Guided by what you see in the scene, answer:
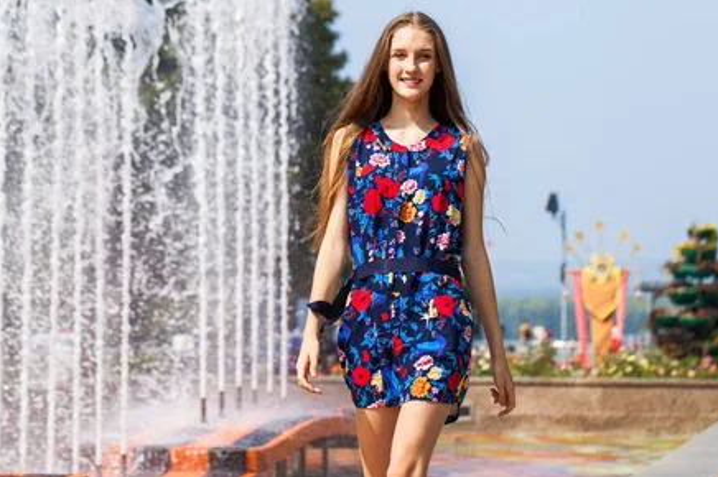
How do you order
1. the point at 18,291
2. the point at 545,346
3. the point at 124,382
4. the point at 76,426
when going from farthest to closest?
the point at 18,291
the point at 545,346
the point at 124,382
the point at 76,426

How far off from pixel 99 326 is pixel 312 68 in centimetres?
2251

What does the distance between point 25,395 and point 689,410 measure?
7791mm

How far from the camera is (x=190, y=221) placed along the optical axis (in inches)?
1224

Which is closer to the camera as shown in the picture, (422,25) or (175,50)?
(422,25)

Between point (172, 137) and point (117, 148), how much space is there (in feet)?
8.43

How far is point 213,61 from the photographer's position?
21.6 metres

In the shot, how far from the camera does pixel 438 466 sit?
13.2 metres

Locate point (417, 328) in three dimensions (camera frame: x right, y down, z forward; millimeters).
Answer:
(146, 224, 4327)

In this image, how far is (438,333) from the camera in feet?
14.1

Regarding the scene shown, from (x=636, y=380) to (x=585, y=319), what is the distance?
10393 mm

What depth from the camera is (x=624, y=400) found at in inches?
678

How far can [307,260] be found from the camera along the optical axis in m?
34.0

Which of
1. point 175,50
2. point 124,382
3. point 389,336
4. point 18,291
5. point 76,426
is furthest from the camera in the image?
point 175,50

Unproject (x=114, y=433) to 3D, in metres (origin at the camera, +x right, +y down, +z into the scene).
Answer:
(-1.73, 1.38, 12.19)

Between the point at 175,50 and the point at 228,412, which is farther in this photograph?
the point at 175,50

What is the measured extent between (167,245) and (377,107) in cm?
2699

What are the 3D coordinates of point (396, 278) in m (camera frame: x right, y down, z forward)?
(0.09, 0.10, 4.38)

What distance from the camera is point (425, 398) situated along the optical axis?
4264mm

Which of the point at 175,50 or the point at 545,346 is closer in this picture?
the point at 545,346

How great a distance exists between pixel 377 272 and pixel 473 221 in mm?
287

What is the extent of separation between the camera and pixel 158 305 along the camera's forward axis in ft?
102

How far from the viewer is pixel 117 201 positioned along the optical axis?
1170 inches
